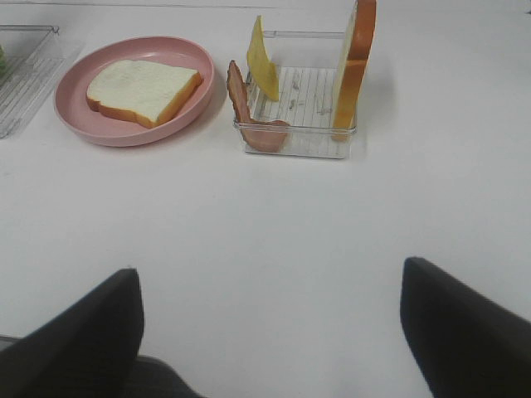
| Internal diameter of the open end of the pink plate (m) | 0.197 m |
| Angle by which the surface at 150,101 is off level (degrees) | 3° |
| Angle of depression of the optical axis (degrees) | 53° |
